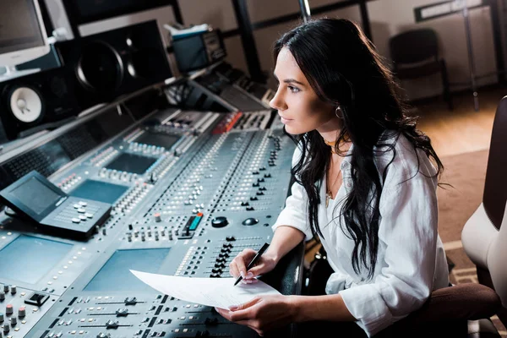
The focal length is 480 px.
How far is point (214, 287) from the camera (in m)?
1.126
